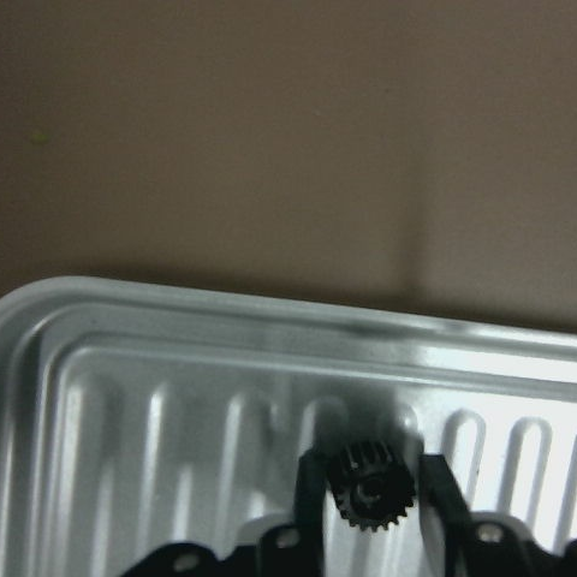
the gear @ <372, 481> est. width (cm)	2.0
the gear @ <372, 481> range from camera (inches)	5.6
